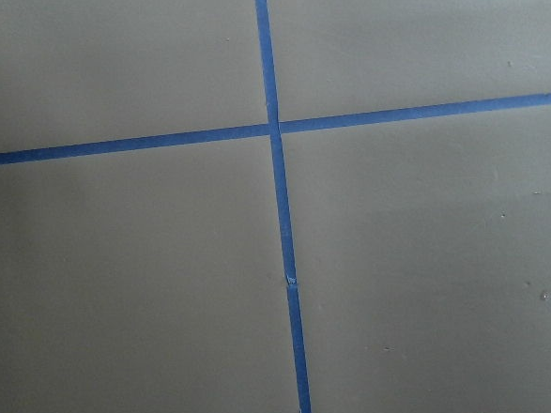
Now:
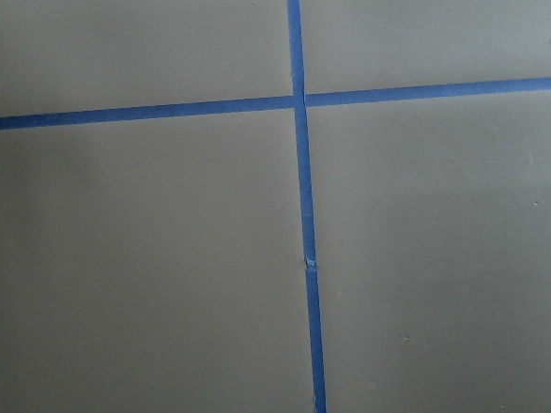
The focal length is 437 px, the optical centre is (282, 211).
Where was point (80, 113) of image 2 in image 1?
[69, 147]
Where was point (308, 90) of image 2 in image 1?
[282, 118]
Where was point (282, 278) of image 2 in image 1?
[264, 296]
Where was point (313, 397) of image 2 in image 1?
[299, 410]
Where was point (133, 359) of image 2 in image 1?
[125, 379]
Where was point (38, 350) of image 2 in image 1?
[34, 373]
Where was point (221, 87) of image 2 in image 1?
[200, 118]
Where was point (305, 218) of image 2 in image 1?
[284, 238]
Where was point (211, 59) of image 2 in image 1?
[191, 92]
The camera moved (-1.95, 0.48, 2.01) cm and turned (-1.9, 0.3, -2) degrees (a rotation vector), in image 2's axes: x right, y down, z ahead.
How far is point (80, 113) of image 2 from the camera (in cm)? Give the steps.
In image 1: (69, 147)
Lens distortion: small
Corrected for the turn = (69, 147) rotated by (1.9, -0.3, 2) degrees = (68, 124)
Shift in x = 68 - 80 = -12 px
Pixels from centre = 68 - 282 = -214 px
Depth = (focal length × move right - pixels from centre × move ahead) / shift = (437 × (-1.95) - (-214) × 2.01) / (-12) = (-852.15 - (-430.14)) / (-12) = -422.01 / (-12) = 35.2 cm
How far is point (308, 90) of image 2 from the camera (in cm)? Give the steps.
In image 1: (282, 118)
Lens distortion: small
Corrected for the turn = (282, 118) rotated by (1.9, -0.3, 2) degrees = (283, 103)
Shift in x = 283 - 308 = -25 px
Pixels from centre = 283 - 282 = 1 px
Depth = (focal length × move right - pixels from centre × move ahead) / shift = (437 × (-1.95) - 1 × 2.01) / (-25) = (-852.15 - 2.01) / (-25) = -854.16 / (-25) = 34.2 cm
